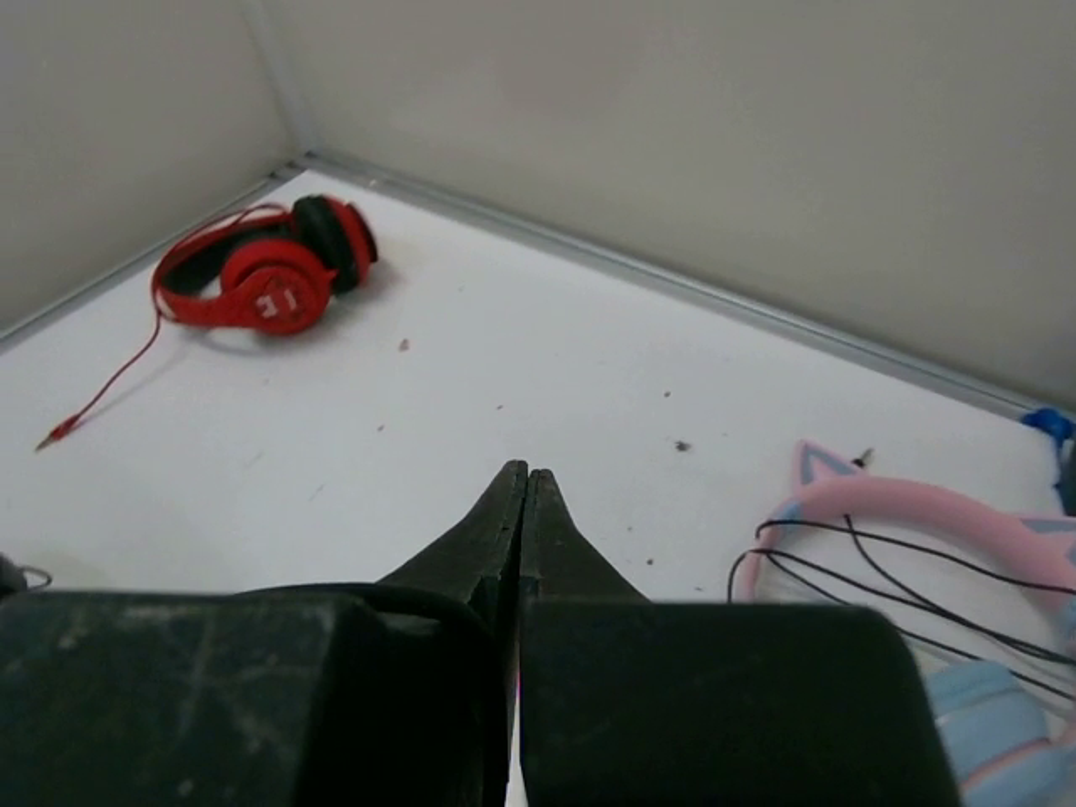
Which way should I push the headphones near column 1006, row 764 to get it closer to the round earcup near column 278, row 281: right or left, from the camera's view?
left

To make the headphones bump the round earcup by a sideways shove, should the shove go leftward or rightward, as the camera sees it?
leftward

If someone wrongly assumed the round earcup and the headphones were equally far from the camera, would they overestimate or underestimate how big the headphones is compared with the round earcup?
overestimate

